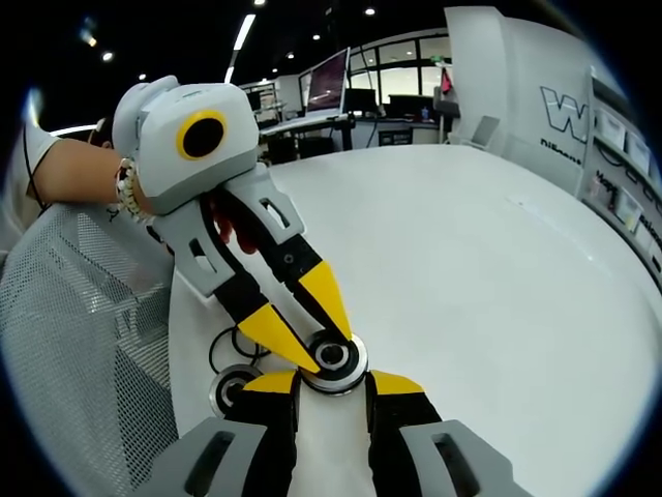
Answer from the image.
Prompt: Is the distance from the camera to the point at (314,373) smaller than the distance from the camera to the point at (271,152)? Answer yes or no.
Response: yes

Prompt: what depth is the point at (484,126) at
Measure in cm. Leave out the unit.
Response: 140.5

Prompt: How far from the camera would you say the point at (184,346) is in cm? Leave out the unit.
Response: 14.4

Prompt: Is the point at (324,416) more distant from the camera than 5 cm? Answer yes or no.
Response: yes

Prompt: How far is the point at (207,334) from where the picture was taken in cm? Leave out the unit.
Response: 15.4

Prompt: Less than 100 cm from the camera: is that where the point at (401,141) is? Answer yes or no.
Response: no

